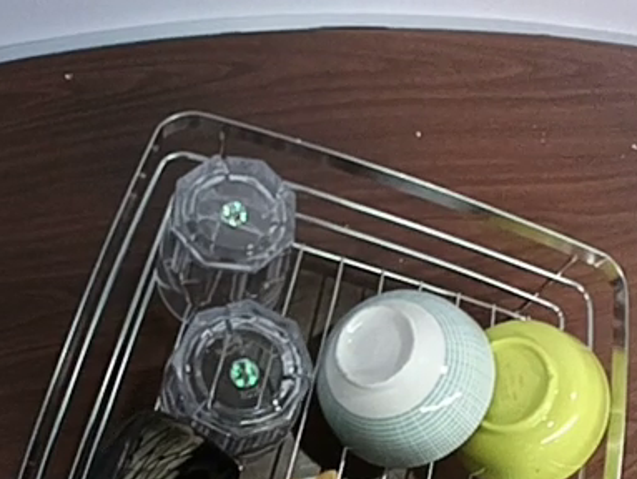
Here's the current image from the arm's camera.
point [331, 385] z-depth: 0.305 m.
point [411, 155] z-depth: 0.475 m.
point [486, 123] z-depth: 0.513 m.
point [40, 303] z-depth: 0.350 m.
point [138, 378] z-depth: 0.345 m.
point [393, 411] z-depth: 0.286 m.
estimated depth of point [2, 167]: 0.387 m.
